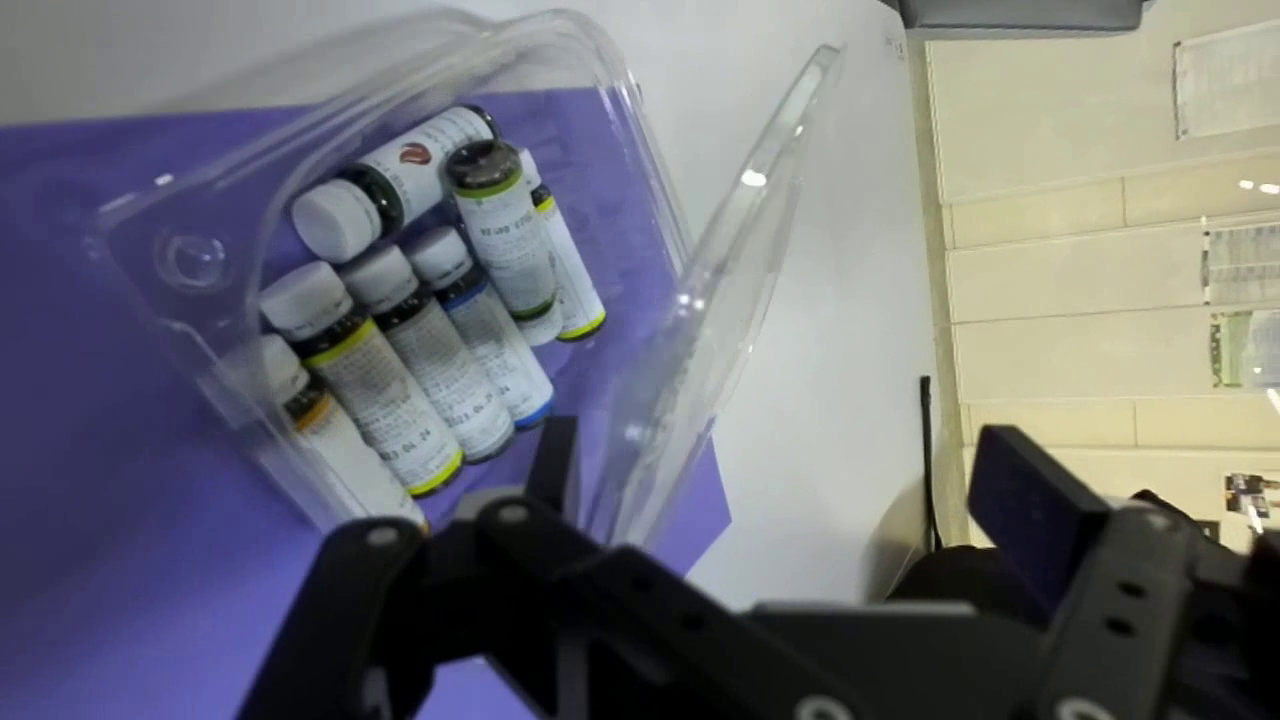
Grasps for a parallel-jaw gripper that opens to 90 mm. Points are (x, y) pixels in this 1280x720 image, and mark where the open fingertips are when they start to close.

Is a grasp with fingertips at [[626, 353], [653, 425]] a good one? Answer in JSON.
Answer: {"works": true}

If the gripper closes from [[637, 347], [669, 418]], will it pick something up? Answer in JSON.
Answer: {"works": true}

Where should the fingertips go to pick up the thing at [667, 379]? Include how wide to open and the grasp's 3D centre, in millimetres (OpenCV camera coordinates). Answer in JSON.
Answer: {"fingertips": [[643, 353], [665, 414]], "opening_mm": 38, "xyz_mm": [6, 11, 381]}

